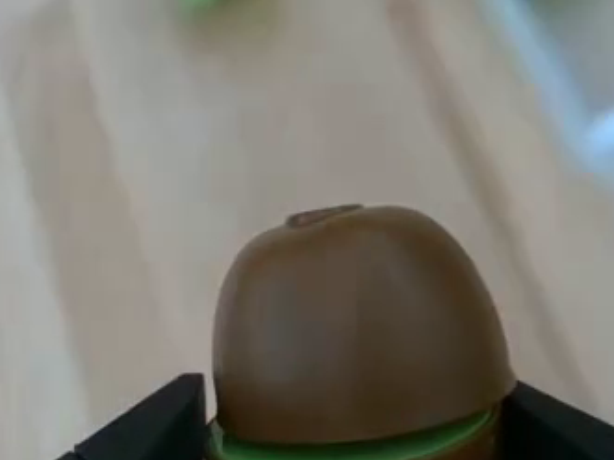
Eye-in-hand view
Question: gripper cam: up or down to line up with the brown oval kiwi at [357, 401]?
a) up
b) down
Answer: a) up

